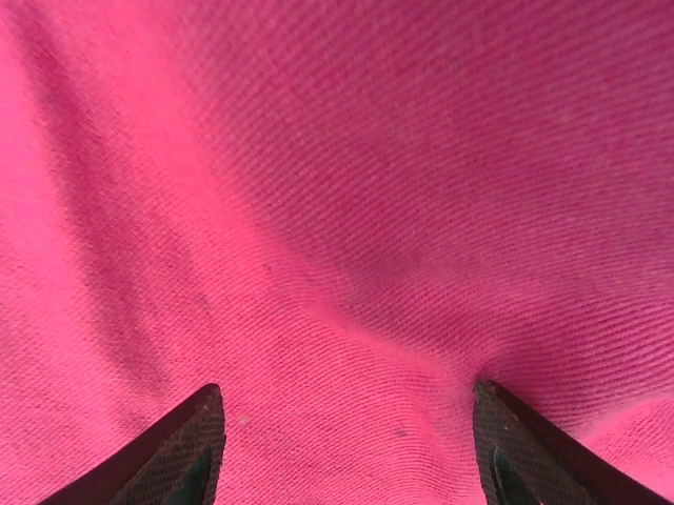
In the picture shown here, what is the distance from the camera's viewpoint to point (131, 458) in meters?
0.06

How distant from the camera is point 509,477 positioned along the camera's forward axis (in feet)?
0.26

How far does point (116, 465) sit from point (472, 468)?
84mm

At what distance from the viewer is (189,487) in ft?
0.25

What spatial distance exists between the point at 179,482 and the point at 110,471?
0.02 metres

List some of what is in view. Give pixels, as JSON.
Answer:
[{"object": "long pants", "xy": [337, 189]}]

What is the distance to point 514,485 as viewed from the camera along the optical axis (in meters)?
0.08

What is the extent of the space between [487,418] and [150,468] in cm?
6.4

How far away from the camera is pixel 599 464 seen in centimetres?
5.8

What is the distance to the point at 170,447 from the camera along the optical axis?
0.07 metres

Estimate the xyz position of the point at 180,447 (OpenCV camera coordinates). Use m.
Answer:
(-0.028, 0.033, 0.070)

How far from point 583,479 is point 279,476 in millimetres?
88

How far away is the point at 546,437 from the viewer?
0.07 m

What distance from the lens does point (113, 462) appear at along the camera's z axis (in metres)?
0.06

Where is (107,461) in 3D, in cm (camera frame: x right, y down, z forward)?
(-3.5, 3.1, 6.1)
